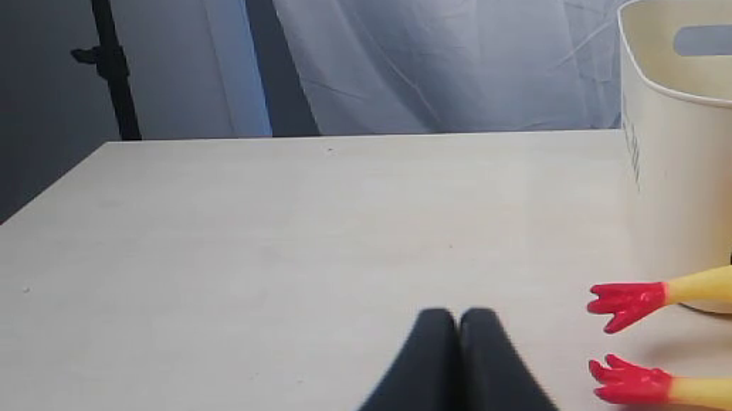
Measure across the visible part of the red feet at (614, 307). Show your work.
Physical size: about 3.9 cm
Opposite edges: (587, 309), (661, 306)
Apparent size = sqrt((661 - 587)^2 + (309 - 306)^2) = 74 px
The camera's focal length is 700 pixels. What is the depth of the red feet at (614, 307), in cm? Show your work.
Depth = focal length * physical size / apparent size = 700 * 3.9 / 74 = 36.9 cm
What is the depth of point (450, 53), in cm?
84.7
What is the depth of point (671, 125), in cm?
39.9
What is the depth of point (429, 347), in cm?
10.0
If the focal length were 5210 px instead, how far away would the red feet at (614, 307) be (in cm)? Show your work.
Depth = focal length * physical size / apparent size = 5210 * 3.9 / 74 = 274.6 cm
